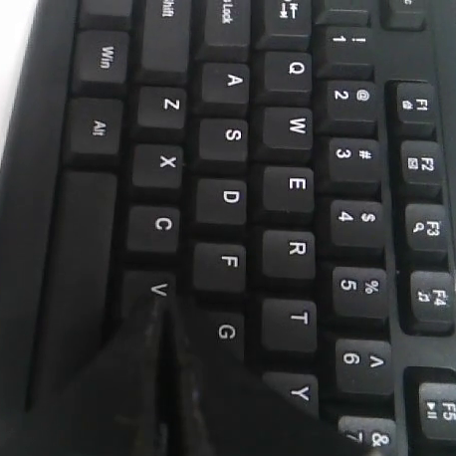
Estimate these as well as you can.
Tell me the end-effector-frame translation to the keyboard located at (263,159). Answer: Right: 3.0 centimetres, up: 3.9 centimetres, forward: 4.2 centimetres.
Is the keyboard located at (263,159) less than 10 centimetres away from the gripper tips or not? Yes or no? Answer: Yes.
